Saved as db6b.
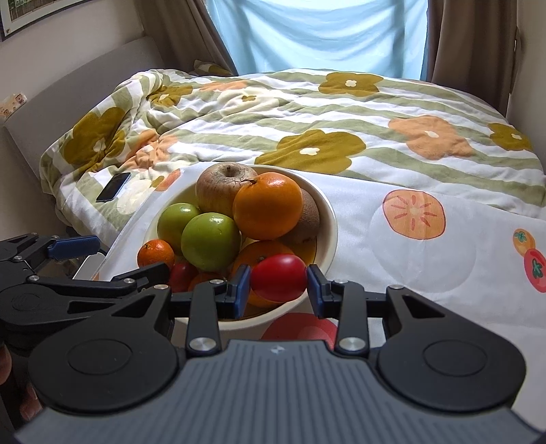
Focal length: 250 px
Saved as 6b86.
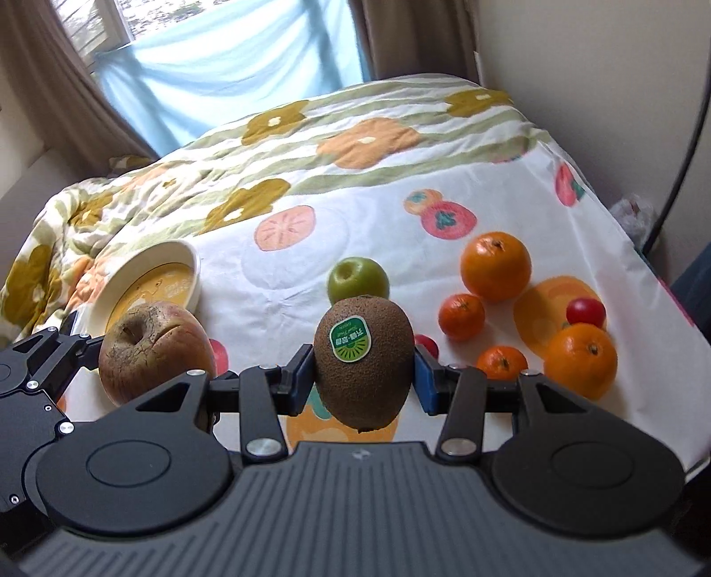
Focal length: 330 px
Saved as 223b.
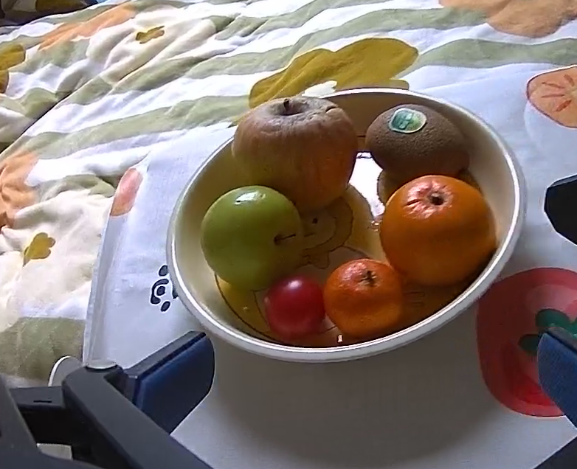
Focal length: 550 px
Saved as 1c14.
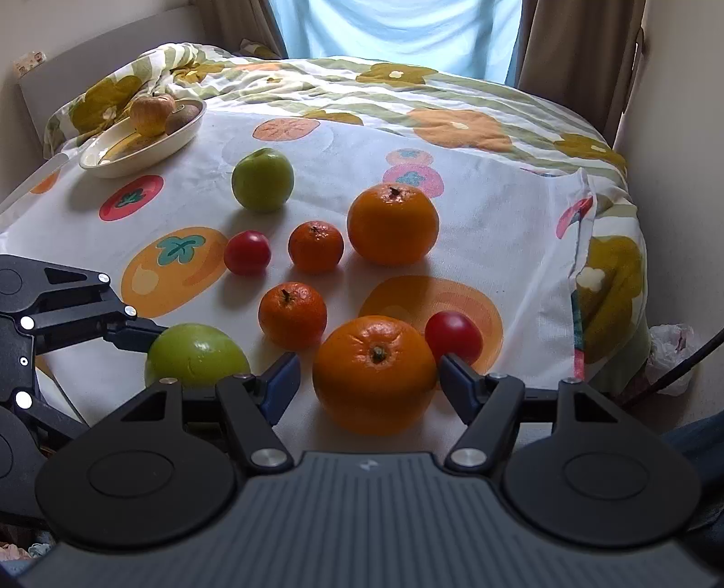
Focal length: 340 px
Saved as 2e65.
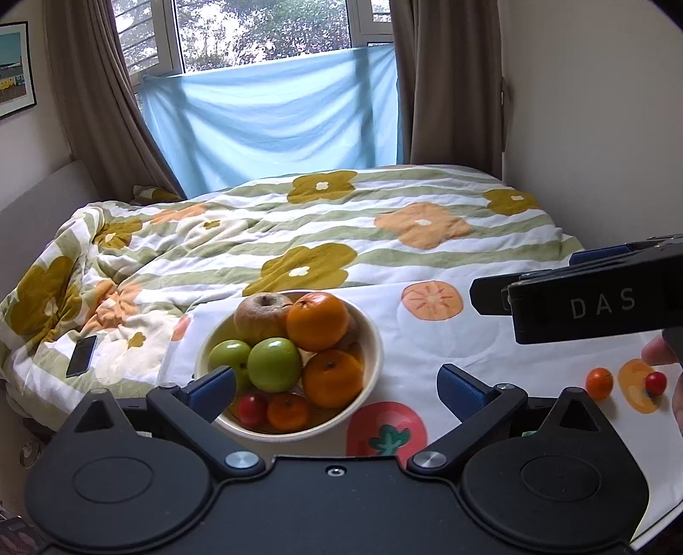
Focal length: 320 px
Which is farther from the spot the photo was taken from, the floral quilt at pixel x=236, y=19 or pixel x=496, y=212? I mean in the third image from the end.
the floral quilt at pixel x=236, y=19
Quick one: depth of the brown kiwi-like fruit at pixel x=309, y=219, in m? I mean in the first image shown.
~0.240 metres
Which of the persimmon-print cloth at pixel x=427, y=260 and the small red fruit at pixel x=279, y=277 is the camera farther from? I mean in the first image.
the persimmon-print cloth
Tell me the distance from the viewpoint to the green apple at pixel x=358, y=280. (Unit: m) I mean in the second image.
~0.258 metres
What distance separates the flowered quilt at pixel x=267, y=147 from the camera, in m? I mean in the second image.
~1.010 metres
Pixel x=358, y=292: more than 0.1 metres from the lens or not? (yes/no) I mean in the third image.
yes
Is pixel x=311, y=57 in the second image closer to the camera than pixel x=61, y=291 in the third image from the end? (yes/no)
no
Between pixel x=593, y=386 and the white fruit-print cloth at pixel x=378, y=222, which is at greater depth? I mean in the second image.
the white fruit-print cloth at pixel x=378, y=222
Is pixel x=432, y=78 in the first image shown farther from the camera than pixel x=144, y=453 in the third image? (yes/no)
yes
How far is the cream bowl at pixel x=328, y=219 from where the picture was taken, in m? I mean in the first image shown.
~0.238 metres
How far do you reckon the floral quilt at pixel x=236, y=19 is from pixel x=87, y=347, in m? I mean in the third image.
~0.868 metres
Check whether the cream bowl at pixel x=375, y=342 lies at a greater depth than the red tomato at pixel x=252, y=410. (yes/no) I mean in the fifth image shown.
yes
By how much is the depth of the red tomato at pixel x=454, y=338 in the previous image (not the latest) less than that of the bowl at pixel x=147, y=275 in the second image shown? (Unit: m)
0.219 metres
